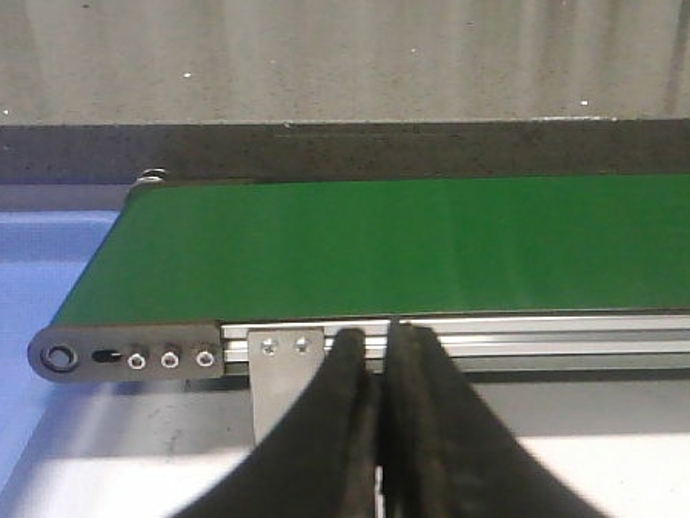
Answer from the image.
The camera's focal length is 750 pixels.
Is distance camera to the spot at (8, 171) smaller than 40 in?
Yep
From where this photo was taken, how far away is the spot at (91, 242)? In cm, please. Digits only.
52.6
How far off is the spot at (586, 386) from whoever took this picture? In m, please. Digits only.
0.399
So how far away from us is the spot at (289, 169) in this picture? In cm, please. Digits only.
51.3
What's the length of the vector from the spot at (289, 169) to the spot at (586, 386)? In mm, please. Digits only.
239
